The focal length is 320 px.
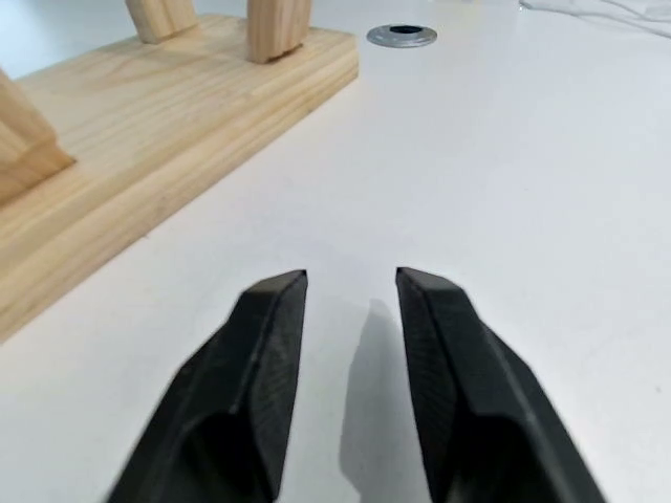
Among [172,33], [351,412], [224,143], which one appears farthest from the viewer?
[172,33]

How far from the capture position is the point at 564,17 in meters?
0.31

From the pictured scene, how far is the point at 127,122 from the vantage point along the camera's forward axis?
142 mm

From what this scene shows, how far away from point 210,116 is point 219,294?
0.283 ft

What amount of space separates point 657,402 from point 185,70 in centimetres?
24.7

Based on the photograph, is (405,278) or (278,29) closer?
(405,278)

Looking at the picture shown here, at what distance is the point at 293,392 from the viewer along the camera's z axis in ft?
0.28

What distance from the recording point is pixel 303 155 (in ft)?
0.54

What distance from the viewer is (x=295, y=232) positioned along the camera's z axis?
0.13 metres

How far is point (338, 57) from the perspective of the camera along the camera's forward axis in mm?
202

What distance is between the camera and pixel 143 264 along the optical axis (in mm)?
122

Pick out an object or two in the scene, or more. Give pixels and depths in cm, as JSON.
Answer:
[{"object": "metal grommet", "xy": [404, 36], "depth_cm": 27.1}]

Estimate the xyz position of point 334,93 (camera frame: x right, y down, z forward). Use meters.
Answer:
(-0.003, -0.115, 0.211)

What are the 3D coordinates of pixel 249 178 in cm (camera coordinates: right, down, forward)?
(-4.4, -4.3, 15.5)

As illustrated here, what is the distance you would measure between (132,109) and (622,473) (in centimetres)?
21.9

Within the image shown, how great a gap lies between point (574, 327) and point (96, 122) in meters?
0.20

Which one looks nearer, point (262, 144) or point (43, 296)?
point (43, 296)

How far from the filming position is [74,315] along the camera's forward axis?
0.11 meters
